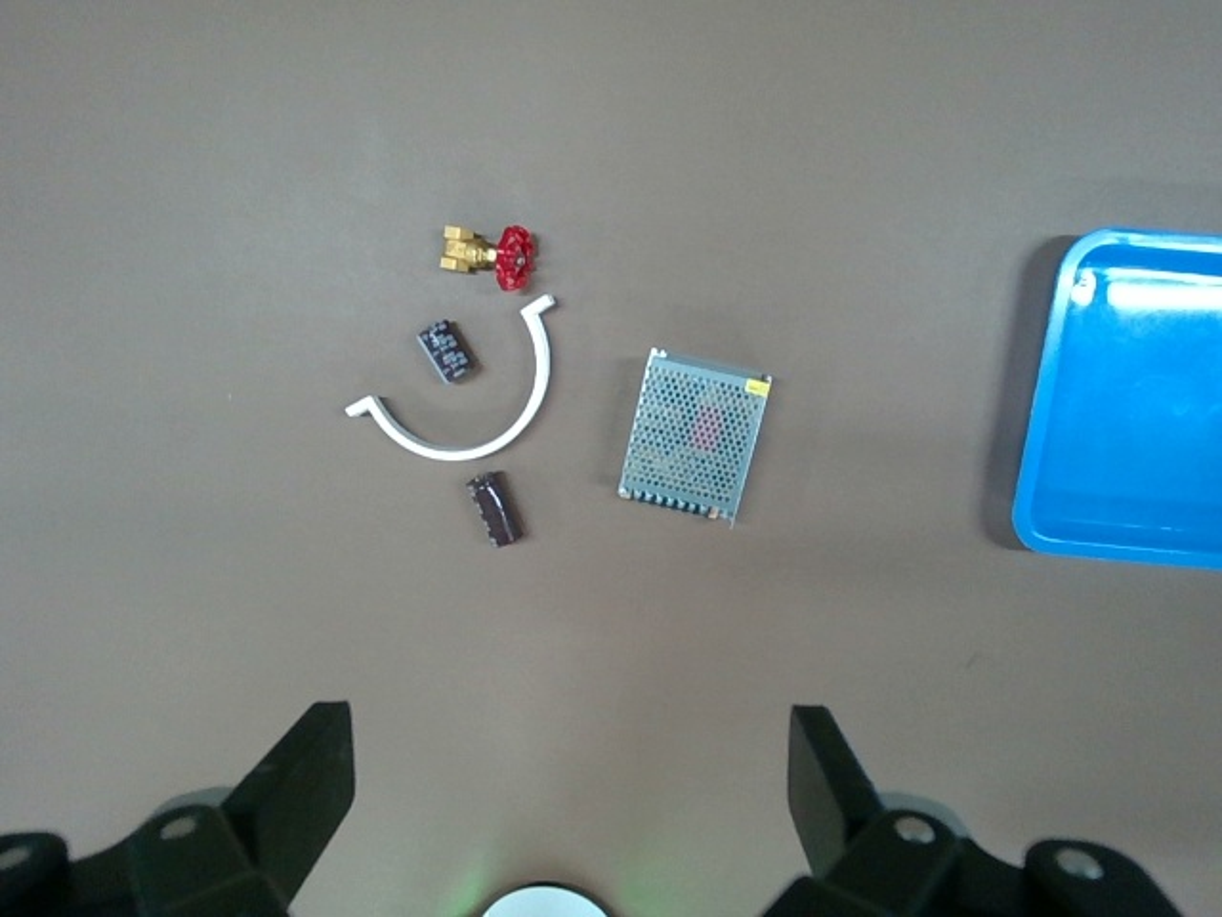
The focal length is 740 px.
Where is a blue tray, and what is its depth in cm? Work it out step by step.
Location: (1121, 457)
Endpoints: (1115, 559), (1145, 232)
Span in pixels = sqrt((1145 - 1115)**2 + (559 - 232)**2) = 328 px
Physical span ~ 26.3 cm
Distance = focal length * physical span / span in pixels = 740 * 26.3 / 328 = 59.3 cm
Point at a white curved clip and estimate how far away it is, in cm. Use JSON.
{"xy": [371, 405], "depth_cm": 62.1}
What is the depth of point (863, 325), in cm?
61.7
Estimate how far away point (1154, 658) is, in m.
0.660
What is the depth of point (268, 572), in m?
0.676
